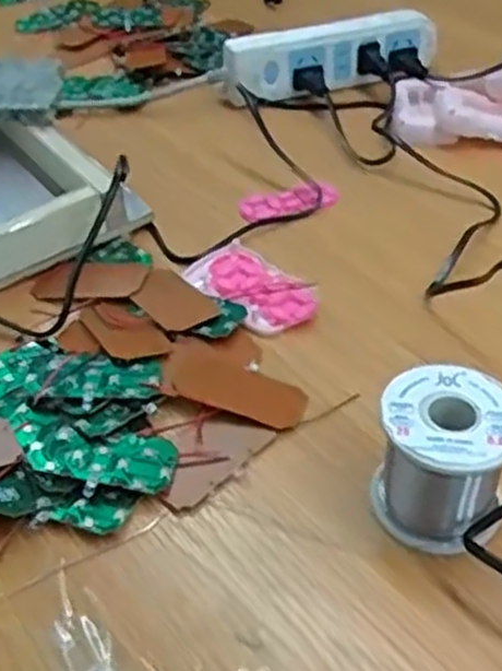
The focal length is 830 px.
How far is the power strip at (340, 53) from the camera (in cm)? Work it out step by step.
Edge pixels: (222, 74), (436, 38)
True size: about 19.1 cm
Apparent size = sqrt((436 - 222)^2 + (74 - 38)^2) = 217 px
Depth = focal length * true size / apparent size = 830 * 19.1 / 217 = 73.1 cm
